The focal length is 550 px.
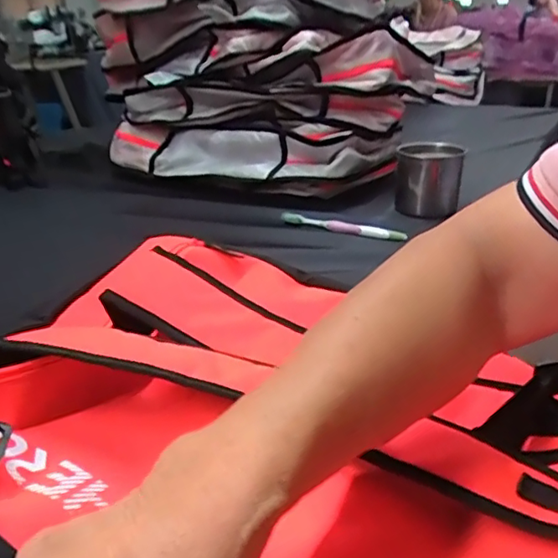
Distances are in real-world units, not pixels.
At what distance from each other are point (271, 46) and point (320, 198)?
29.3 cm

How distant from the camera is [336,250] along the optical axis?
0.71m

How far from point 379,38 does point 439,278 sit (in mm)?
708

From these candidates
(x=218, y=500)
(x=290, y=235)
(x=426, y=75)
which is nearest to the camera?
(x=218, y=500)

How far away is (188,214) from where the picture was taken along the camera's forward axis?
892 mm

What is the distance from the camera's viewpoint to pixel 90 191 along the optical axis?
980mm

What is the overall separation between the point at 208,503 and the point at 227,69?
96.5 cm

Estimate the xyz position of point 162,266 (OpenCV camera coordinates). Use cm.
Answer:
(-10.2, -1.1, 48.2)

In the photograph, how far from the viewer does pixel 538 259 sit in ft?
0.93

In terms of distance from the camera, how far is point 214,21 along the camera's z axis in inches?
39.34

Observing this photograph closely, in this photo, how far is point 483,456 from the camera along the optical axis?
0.34 m

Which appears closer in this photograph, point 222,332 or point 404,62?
point 222,332

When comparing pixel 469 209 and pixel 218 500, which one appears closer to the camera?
pixel 218 500

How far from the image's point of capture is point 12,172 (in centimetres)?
106.0

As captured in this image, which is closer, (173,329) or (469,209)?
(469,209)

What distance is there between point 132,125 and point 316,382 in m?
0.93

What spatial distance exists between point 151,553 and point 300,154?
77.1 centimetres

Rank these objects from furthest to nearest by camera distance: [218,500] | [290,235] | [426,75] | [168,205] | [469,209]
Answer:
1. [426,75]
2. [168,205]
3. [290,235]
4. [469,209]
5. [218,500]

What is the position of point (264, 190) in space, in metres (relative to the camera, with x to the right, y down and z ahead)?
(-0.025, -0.150, 0.930)

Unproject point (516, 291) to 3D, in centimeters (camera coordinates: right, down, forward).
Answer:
(12.9, 0.7, 29.8)

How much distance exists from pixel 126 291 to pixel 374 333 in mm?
270

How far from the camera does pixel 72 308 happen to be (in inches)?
18.70

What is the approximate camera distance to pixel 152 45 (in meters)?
1.13
